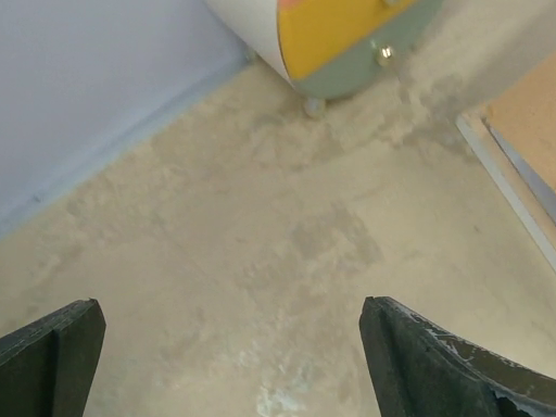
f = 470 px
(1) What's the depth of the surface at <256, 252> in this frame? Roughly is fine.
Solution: Close to 487 mm.
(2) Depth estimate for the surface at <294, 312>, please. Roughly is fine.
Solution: About 456 mm from the camera.
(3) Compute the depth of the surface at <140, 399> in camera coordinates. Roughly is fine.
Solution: About 436 mm.
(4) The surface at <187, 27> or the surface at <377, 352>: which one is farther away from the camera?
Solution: The surface at <187, 27>.
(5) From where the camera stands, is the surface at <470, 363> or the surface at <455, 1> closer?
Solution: The surface at <470, 363> is closer to the camera.
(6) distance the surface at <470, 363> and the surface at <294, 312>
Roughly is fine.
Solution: Straight line: 372 mm.
